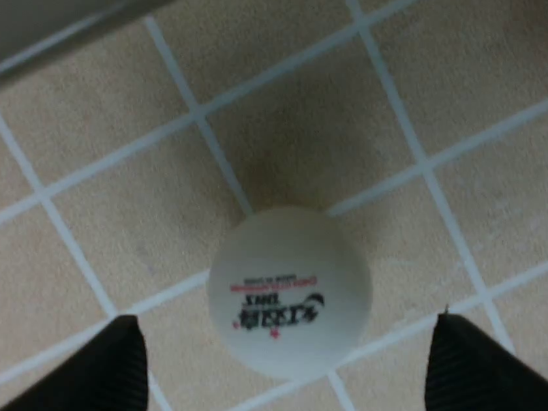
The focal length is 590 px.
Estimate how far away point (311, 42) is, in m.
0.15
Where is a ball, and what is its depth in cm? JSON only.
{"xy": [288, 284], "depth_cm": 12.1}
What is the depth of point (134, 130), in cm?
15.2
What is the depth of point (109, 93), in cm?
15.1
